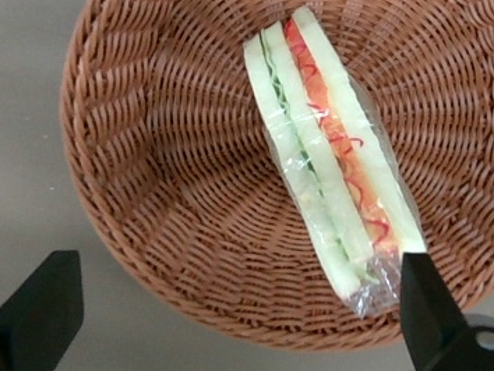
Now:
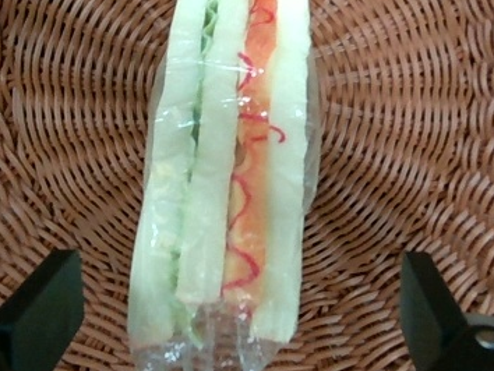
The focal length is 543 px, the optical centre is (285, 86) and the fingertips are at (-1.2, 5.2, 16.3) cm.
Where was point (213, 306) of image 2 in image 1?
[373, 258]
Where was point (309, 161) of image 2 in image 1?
[384, 148]
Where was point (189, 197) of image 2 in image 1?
[328, 206]
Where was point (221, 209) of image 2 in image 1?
[349, 204]
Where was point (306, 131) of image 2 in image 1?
[373, 131]
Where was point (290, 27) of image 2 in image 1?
[329, 69]
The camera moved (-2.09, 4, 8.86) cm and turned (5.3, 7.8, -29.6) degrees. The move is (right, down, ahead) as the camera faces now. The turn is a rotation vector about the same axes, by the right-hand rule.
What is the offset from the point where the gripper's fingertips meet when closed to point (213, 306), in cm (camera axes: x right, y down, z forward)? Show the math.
In image 1: (373, 258)
Lens distortion: small, but the point shifts too little to triangulate reliably
Depth by eye ≈ 14.7 cm
Right of the camera = (x - centre x) * depth / focal length = (213 - 285) * 14.7 / 543 = -1.9 cm
Down from the camera = (y - centre y) * depth / focal length = (306 - 86) * 14.7 / 543 = 6.0 cm
From the fingertips = (right, down, depth) - fingertips = (-1.9, 6.0, 14.7) - (-1.2, 5.2, 16.3) = (-0.7, 0.8, -1.6) cm
Between the fingers? yes
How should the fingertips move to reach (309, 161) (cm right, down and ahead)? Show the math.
In image 1: (384, 148)
Lens distortion: small
With the camera's turn undone = (384, 148) rotated by (-5.3, -7.8, 29.6) degrees = (257, 219)
Parallax in y = 219 - 161 = 58 px
Pixels from centre = 219 - 86 = 133 px
Depth = (focal length * move down - pixels from centre * move ahead) / parallax = (543 * 4 - 133 * 8.86) / 58 = (2172 - 1178.38) / 58 = 993.62 / 58 = 17.1 cm
Right of the camera = (x - centre x) * depth / focal length = (309 - 285) * 17.1 / 543 = 0.8 cm
Down from the camera = (y - centre y) * depth / focal length = (161 - 86) * 17.1 / 543 = 2.4 cm
From the fingertips = (right, down, depth) - fingertips = (0.8, 2.4, 17.1) - (-1.2, 5.2, 16.3) = (2.0, -2.8, 0.8) cm
Between the fingers? no
